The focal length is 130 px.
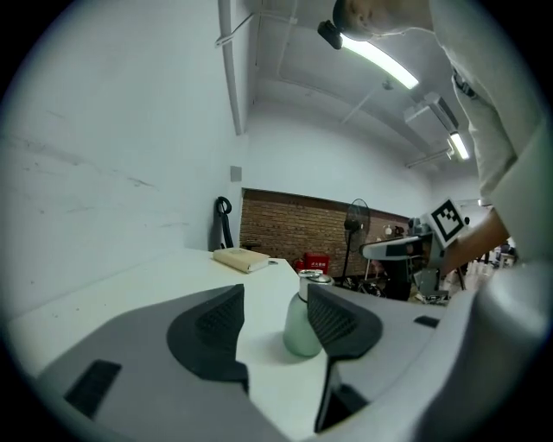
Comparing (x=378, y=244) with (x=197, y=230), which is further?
(x=197, y=230)

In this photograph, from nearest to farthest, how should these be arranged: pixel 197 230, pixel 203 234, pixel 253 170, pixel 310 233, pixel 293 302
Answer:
1. pixel 293 302
2. pixel 197 230
3. pixel 203 234
4. pixel 253 170
5. pixel 310 233

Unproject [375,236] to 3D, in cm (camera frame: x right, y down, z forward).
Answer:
(211.7, 36.5, 240.3)

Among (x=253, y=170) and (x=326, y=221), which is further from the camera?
(x=326, y=221)

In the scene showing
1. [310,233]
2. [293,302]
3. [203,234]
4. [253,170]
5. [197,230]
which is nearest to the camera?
[293,302]

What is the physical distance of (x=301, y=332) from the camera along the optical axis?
15.5 centimetres

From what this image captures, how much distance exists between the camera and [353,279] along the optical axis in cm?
231.1

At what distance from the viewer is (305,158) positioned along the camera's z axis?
201.1cm

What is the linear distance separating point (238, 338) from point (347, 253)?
2.069m

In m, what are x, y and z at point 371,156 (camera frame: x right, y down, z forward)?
(2.037, -1.358, 2.268)

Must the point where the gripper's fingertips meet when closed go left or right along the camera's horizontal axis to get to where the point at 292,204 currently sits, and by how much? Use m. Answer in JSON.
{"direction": "right", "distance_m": 0.252}

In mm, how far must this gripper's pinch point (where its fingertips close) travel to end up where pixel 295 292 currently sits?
332

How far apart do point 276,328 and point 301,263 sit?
74.41 inches

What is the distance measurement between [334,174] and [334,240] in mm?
1173

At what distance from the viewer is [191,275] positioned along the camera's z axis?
1.226 feet

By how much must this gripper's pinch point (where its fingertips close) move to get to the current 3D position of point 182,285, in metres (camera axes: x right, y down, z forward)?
(-0.280, 0.136, 0.198)

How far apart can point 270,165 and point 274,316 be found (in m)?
1.973

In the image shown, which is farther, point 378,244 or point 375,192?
point 375,192

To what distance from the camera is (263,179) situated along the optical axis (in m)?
1.903

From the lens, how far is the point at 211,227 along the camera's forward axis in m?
1.153

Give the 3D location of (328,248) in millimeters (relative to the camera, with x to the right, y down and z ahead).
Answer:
(936, 508, 2228)

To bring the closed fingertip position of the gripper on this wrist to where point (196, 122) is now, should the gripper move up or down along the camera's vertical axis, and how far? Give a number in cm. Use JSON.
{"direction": "up", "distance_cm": 62.9}

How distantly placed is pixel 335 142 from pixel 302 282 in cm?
271.0

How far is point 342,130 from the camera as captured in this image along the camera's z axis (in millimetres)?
2157

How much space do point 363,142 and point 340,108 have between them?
0.861m

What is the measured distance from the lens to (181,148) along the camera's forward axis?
20.80 inches

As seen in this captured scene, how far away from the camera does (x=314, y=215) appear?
2.182 m
